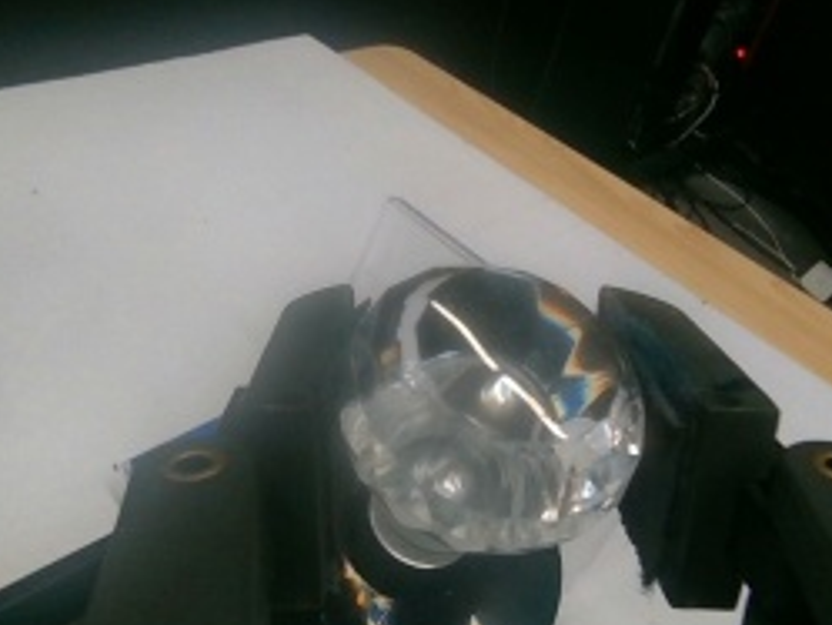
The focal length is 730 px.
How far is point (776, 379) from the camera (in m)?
0.37
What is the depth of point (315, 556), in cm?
7.9
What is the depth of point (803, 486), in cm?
6.7
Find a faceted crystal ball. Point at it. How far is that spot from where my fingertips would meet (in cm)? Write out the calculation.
Where the fingertips would meet: at (473, 369), depth: about 11.2 cm
Faceted crystal ball: at (492, 412), depth: about 7.9 cm
Forward = object depth - fingertip depth = 7.9 - 11.2 = -3.3 cm
Right of the fingertips: about 0.0 cm
Down from the fingertips: about 0.3 cm
Distance = sqrt(forward^2 + right^2 + down^2) = sqrt((-3.3)^2 + 0.0^2 + 0.3^2) = 3.3 cm
